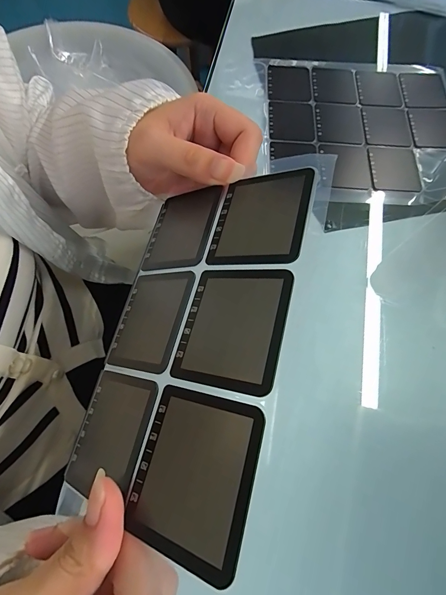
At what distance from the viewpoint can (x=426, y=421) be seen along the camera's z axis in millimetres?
418

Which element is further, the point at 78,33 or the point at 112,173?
the point at 78,33

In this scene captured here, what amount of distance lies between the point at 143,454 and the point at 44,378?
9.04 inches

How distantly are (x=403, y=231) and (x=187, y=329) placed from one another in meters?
0.396

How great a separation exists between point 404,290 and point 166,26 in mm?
1280

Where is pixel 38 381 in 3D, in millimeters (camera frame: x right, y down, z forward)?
(-182, 82, 313)

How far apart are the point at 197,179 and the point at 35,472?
0.322 meters

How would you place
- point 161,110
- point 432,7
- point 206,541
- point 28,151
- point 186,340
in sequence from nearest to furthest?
point 206,541
point 186,340
point 161,110
point 28,151
point 432,7

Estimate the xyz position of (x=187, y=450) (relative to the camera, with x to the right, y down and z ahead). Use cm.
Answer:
(-1.4, 6.0, 12.9)

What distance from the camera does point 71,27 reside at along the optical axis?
26.54 inches

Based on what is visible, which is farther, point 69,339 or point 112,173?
point 69,339

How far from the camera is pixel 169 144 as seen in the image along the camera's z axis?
187mm

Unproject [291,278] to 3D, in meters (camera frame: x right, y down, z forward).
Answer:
(0.029, -0.008, 0.142)

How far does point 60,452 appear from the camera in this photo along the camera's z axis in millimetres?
334

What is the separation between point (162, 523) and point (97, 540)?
0.024 m

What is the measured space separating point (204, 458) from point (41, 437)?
0.890ft

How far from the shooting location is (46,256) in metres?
0.295

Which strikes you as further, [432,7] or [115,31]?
[115,31]

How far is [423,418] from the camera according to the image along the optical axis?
422 mm

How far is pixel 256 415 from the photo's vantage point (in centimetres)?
12.2

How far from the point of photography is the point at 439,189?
0.326 metres

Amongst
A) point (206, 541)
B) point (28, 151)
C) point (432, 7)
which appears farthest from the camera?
point (432, 7)

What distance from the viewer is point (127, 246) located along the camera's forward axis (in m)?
0.640
